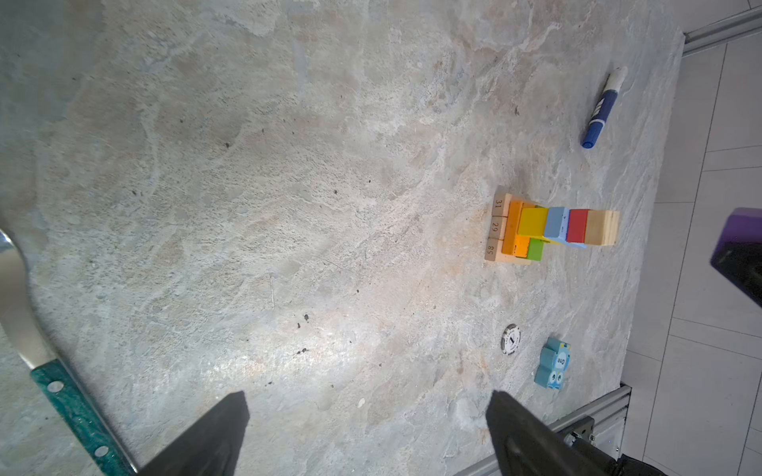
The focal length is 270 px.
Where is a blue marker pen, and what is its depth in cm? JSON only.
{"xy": [615, 81], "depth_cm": 39.5}
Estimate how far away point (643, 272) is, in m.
0.614
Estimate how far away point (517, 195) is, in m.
0.312
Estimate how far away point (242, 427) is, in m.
0.088
